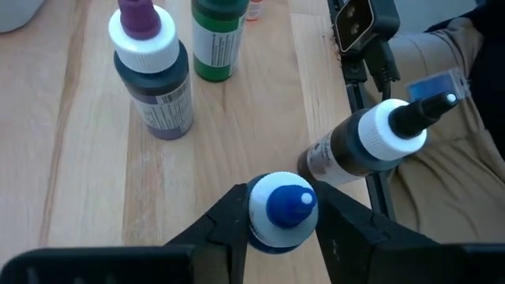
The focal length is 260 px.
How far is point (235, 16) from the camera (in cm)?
15.2
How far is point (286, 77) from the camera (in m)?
0.232
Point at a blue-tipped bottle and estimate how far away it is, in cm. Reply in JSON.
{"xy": [282, 198], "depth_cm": 8.4}
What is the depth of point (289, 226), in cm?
8.6
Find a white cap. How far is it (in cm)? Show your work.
Pixel: (147, 55)
Endpoints: (114, 43), (177, 37)
Size in the image = √((177 − 114)² + (43 − 37)²) = 63 px
True size ≈ 2.5 cm
Depth = focal length × true size ÷ size in the image = 260 × 2.5 ÷ 63 = 10.3 cm
